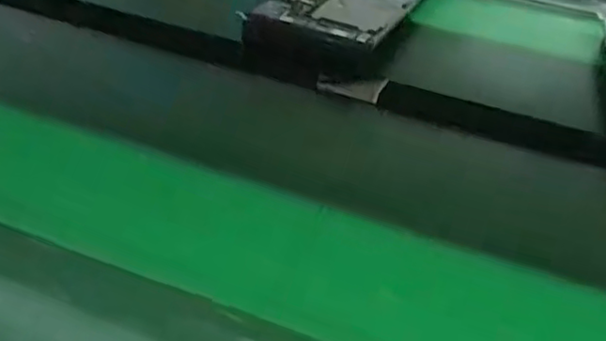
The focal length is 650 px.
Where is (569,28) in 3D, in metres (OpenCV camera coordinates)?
(0.355, -0.189, 0.832)

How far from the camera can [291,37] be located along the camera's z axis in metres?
0.722

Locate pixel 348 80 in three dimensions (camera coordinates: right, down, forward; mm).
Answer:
(49, -98, 693)

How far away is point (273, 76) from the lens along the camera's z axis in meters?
0.750

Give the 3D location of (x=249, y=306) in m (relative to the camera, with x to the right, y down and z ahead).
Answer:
(-0.065, 0.166, 0.806)

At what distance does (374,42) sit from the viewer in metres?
0.709

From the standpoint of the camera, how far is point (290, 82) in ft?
2.424

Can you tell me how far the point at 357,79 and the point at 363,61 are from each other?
2.1 cm

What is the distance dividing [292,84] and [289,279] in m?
0.229

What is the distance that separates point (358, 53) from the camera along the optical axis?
70.3cm

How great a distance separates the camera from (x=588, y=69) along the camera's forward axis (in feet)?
2.711

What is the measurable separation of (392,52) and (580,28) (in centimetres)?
25.4

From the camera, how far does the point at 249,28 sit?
0.752 meters

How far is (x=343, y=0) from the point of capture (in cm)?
80.4

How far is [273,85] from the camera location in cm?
75.5
